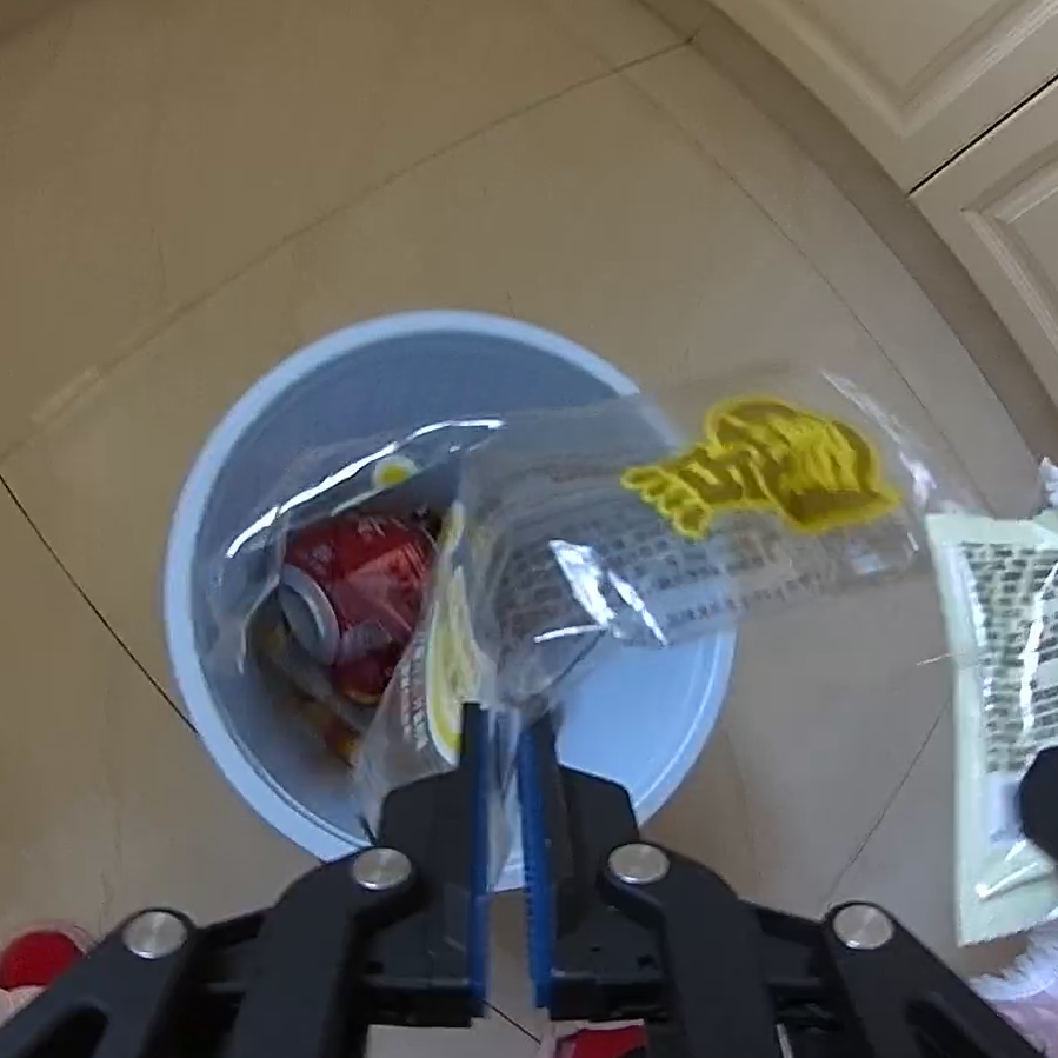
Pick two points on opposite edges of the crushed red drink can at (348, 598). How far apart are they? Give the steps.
Physical span ~ 10.3 cm
Edge pixels: (329, 676), (369, 515)
Apparent span = sqrt((369 - 329)**2 + (676 - 515)**2) = 166 px
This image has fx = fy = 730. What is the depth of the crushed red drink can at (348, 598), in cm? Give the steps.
Distance = focal length * physical span / apparent span = 730 * 10.3 / 166 = 45.3 cm
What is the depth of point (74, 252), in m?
0.517
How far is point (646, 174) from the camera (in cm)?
70.1
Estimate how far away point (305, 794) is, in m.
0.301
